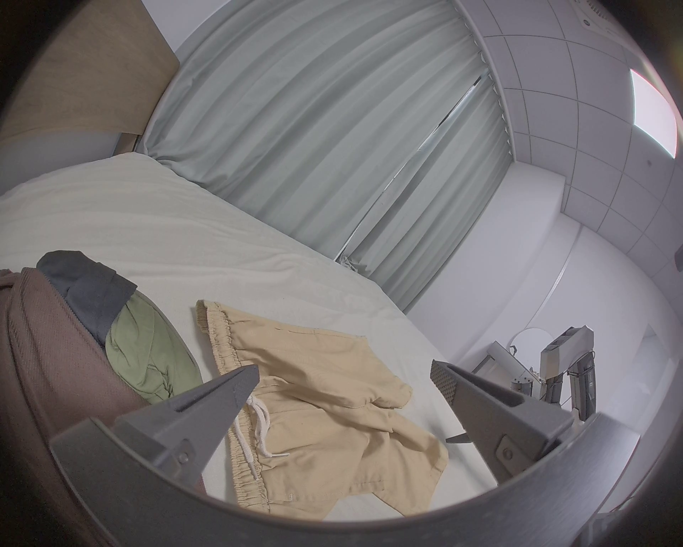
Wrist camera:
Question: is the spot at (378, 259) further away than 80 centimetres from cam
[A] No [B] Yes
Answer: B

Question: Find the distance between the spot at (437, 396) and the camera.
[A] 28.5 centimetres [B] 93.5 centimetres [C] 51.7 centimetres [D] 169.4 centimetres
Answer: C

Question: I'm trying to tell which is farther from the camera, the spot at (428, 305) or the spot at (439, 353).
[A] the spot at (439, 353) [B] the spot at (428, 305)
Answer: B

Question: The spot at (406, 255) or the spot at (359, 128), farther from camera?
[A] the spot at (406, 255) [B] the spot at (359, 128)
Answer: A

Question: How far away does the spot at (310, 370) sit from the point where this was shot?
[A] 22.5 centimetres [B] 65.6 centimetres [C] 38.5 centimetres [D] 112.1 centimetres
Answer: A

